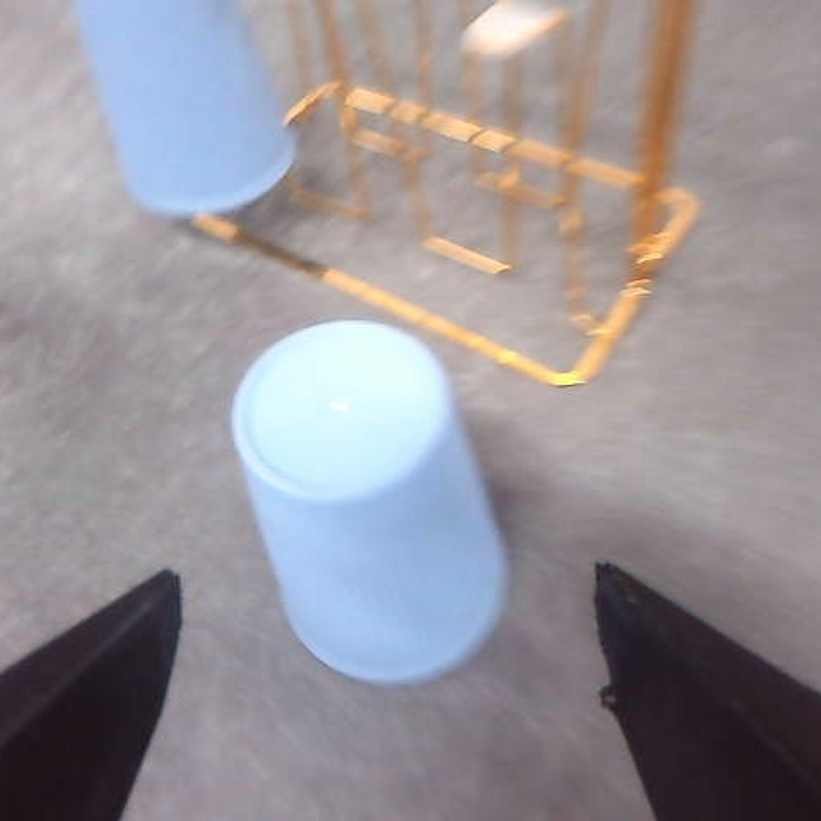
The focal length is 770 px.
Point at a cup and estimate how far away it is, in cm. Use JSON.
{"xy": [373, 513], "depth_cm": 19.2}
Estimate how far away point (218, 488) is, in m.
0.316
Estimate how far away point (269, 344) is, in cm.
35.5
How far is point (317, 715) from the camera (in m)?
0.261
